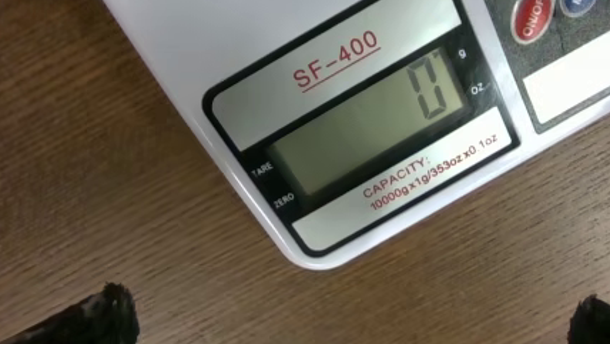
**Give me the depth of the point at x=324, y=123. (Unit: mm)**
119

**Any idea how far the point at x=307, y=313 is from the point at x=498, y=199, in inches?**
2.9

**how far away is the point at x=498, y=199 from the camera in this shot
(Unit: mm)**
146

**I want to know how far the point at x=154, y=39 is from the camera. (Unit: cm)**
11.0

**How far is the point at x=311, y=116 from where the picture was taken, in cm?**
11.8

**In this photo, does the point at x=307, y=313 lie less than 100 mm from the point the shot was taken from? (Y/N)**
N

